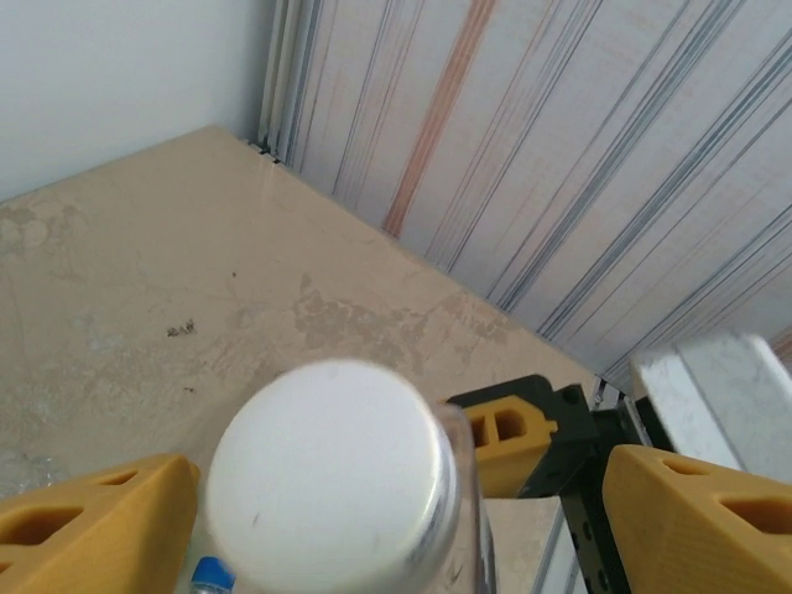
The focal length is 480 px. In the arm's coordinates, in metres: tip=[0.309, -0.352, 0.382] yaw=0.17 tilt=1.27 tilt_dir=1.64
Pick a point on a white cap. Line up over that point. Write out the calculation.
White cap: at (324, 485)
Spot straight below the gripper: (395, 469)
Error right in the picture ≈ -0.016 m
Error up in the picture ≈ -0.011 m
Picture right, in the arm's axes = (cos(yaw), sin(yaw)) = (cos(0.17), sin(0.17)) = (0.986, 0.169)
Picture up, in the arm's axes = (-sin(yaw), cos(yaw)) = (-0.169, 0.986)
Move = error right × picture right + error up × picture up = -0.016 × (0.986, 0.169) + (-0.011) × (-0.169, 0.986) = (-0.014, -0.014) m
Goal = tip + move = (0.309, -0.352) + (-0.014, -0.014) = (0.295, -0.366) m
Length of the move = √((-0.014)² + (-0.014)²) = 0.01980 m
Lined up before the move (within 0.02 m)? 0.01980 < 0.02, so yes
